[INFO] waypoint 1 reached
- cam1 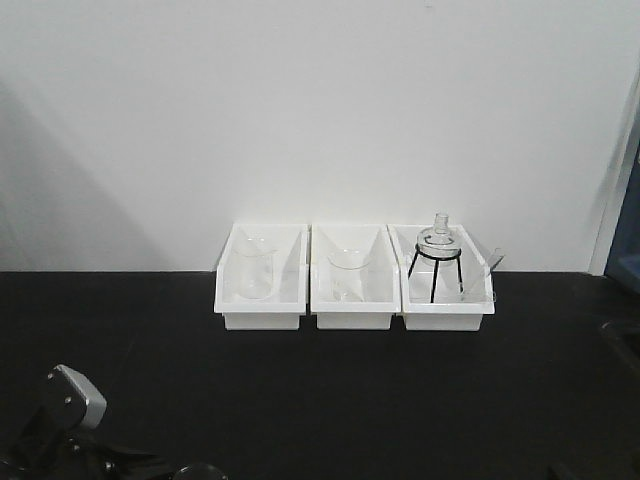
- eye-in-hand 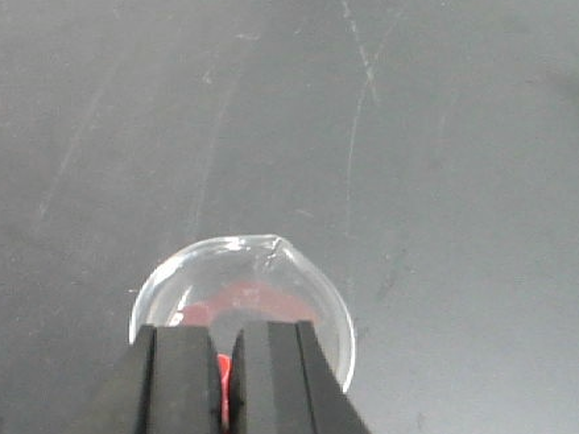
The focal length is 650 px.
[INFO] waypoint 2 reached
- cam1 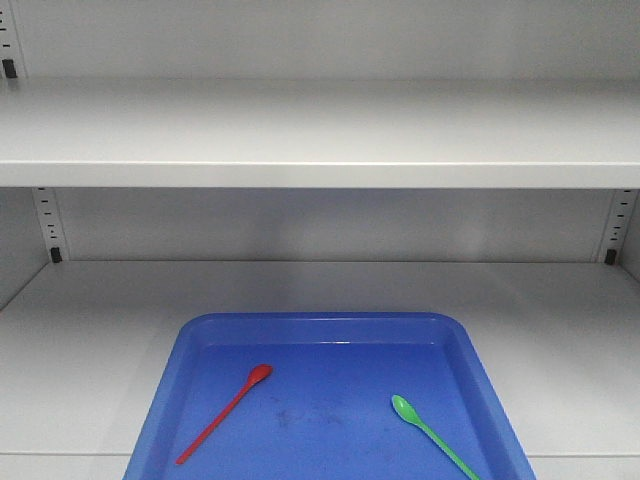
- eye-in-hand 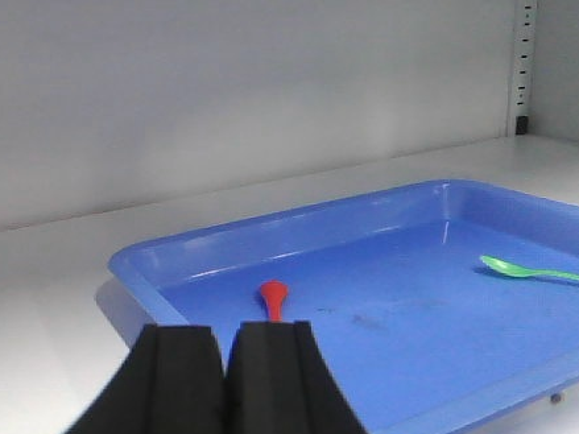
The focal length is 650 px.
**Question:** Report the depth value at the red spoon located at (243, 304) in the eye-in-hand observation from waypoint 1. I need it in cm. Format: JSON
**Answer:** {"value_cm": 24.7}

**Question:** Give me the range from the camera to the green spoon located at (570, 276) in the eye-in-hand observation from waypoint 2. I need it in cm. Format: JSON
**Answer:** {"value_cm": 44.2}

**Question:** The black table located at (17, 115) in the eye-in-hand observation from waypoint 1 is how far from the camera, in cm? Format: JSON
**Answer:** {"value_cm": 29.6}

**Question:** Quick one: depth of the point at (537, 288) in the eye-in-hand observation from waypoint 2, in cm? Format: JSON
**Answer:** {"value_cm": 43.7}

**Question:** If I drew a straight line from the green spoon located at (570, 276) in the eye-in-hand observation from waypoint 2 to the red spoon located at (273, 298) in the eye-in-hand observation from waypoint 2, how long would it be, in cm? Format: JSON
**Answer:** {"value_cm": 19.2}

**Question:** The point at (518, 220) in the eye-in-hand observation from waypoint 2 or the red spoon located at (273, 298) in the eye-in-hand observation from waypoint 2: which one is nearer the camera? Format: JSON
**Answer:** {"value": "red spoon located at (273, 298) in the eye-in-hand observation from waypoint 2"}

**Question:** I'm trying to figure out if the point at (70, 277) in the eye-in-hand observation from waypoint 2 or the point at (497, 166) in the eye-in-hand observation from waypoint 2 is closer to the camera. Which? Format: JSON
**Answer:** {"value": "point at (70, 277) in the eye-in-hand observation from waypoint 2"}

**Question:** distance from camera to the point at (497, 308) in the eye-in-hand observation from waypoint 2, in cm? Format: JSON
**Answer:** {"value_cm": 41.1}

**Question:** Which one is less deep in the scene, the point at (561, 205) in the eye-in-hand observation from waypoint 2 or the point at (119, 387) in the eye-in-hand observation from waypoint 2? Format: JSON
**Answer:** {"value": "point at (119, 387) in the eye-in-hand observation from waypoint 2"}

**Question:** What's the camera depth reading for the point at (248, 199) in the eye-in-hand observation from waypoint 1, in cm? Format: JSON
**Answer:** {"value_cm": 28.6}

